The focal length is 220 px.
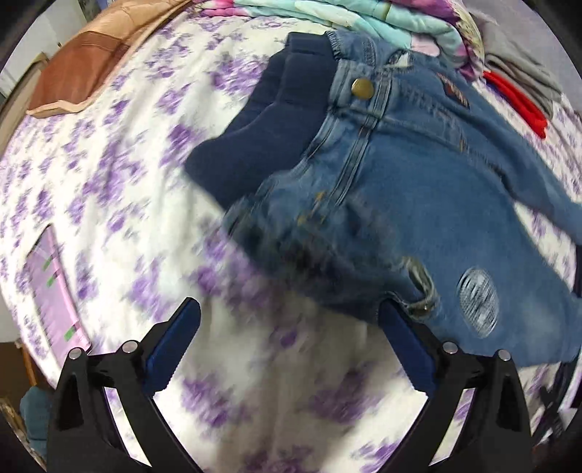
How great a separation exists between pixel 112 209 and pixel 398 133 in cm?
21.9

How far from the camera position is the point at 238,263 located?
123 millimetres

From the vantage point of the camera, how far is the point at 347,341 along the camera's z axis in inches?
4.51

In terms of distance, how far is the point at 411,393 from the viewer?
102mm

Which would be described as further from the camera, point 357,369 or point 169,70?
point 169,70

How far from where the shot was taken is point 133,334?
114 mm

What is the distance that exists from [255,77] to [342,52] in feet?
0.250

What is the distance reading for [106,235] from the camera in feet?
0.414

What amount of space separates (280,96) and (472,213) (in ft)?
0.512

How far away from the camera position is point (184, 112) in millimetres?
139

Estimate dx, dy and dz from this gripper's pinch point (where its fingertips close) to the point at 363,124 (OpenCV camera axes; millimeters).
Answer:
(51, -114, 2)

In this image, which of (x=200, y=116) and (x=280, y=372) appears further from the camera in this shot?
(x=200, y=116)

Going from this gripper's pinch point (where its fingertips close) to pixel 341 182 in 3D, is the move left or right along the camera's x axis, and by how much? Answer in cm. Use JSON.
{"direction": "right", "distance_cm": 3.0}

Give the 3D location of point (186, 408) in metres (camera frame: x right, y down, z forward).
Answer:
(-0.067, 0.110, 0.102)

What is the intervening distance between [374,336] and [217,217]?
0.117 meters

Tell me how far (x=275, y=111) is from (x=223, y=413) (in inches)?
7.65

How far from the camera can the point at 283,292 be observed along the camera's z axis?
0.121 metres

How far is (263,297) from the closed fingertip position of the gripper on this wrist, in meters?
0.018

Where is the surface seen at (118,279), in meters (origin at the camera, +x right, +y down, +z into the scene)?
(-0.120, 0.028, 0.121)

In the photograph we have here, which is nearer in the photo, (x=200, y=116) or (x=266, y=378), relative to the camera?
(x=266, y=378)

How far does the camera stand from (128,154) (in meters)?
0.137

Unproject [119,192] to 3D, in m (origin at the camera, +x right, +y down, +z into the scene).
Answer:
(-0.131, -0.036, 0.132)

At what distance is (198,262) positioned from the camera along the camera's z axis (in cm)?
12.3

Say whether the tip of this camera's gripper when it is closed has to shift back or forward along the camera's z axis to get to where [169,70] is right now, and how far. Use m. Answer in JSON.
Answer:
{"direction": "forward", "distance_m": 0.025}

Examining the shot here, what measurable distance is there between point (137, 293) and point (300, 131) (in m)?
0.146
